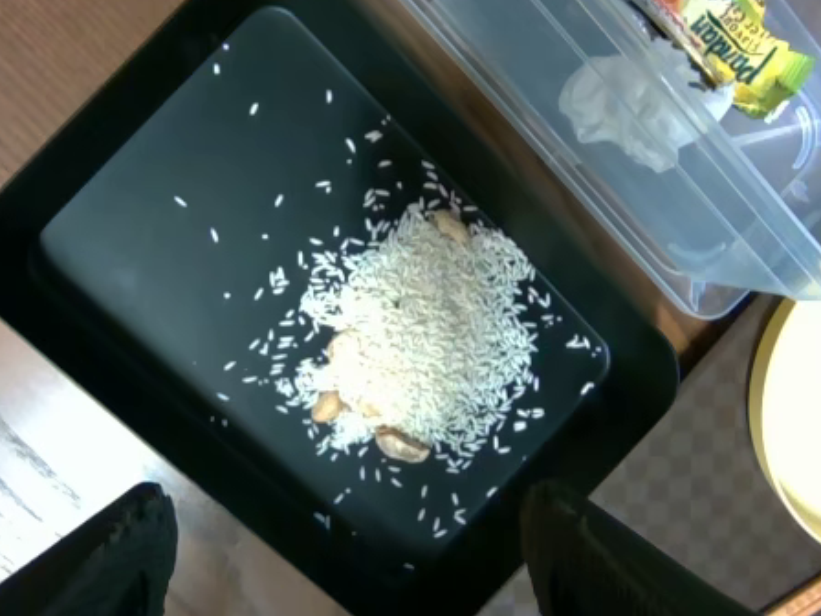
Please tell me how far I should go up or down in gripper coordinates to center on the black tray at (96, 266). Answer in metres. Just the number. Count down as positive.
0.032

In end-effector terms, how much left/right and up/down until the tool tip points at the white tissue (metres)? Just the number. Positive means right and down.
[0.108, -0.041]

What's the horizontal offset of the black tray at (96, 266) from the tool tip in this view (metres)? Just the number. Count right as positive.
-0.112

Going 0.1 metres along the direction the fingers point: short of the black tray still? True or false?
true

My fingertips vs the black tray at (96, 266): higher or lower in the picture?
lower

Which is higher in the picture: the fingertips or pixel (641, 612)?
the fingertips

